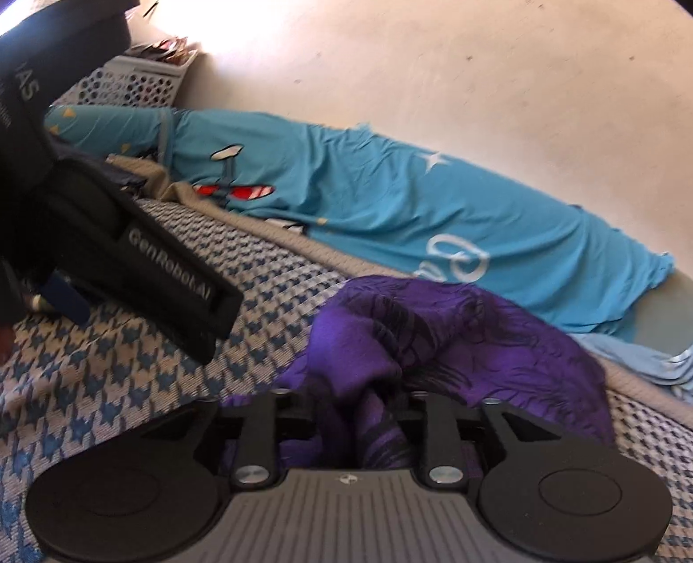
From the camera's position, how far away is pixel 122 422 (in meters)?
0.139

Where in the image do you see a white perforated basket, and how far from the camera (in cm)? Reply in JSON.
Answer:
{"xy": [133, 85], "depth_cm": 49.4}

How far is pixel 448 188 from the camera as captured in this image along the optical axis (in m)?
0.378

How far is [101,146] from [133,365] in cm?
46.4

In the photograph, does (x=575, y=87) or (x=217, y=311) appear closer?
(x=217, y=311)

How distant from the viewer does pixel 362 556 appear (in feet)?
0.117

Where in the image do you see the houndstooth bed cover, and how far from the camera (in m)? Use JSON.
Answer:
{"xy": [266, 302], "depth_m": 0.291}

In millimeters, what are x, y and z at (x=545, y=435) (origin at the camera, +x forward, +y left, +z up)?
(66, -50, -38)

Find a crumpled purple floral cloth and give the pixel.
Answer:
(435, 329)

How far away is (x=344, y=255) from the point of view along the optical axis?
1.307 feet

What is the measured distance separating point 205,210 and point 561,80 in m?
0.575

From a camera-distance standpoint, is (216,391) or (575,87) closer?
(216,391)

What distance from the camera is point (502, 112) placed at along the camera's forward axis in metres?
0.398

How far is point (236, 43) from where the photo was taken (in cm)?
55.8

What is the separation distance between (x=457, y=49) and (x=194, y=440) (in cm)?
56.0

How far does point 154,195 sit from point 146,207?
0.079 m

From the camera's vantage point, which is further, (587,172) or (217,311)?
(587,172)

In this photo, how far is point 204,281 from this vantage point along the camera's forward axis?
0.105m

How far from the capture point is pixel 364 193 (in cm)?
41.6

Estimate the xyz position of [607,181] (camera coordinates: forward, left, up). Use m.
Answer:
(0.349, -0.373, 0.150)
